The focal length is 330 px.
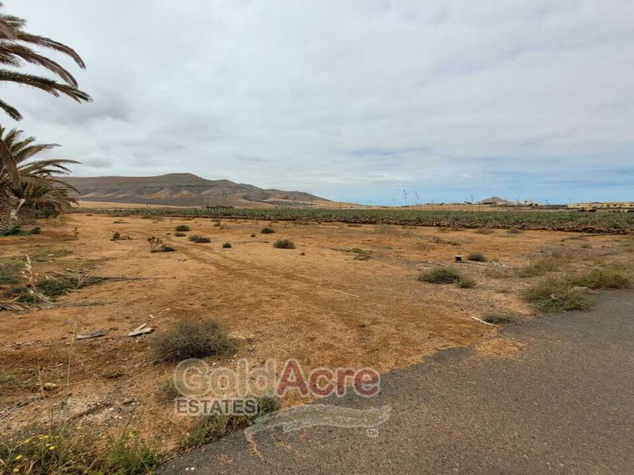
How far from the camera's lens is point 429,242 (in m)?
22.0

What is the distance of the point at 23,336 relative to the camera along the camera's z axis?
414 centimetres

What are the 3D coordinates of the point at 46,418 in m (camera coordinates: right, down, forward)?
(-2.30, 1.54, 2.53)

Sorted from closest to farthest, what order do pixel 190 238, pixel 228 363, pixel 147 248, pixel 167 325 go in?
pixel 228 363, pixel 167 325, pixel 147 248, pixel 190 238

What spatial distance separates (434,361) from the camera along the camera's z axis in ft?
13.8

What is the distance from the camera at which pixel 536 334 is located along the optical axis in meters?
5.33

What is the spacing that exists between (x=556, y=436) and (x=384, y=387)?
1384mm

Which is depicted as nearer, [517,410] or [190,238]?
[517,410]

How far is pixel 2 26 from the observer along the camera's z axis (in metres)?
5.34

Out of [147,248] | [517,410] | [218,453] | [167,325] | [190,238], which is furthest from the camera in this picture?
[190,238]

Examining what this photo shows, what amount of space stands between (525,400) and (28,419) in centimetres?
449

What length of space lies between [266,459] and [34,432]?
5.67 feet

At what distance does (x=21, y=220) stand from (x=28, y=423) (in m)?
26.3

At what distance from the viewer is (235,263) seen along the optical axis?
11.3 m

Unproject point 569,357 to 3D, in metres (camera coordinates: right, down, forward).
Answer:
(3.09, 1.50, 4.49)

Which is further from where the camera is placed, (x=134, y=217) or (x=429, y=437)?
(x=134, y=217)

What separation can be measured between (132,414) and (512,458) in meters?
3.07

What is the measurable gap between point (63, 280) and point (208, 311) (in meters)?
4.09

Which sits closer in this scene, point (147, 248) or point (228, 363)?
point (228, 363)

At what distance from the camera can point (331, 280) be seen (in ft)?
29.6

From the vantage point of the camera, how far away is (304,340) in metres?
4.75

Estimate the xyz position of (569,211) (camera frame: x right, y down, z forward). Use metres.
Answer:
(55.43, -5.81, 80.40)

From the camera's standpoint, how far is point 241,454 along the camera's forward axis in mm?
2415
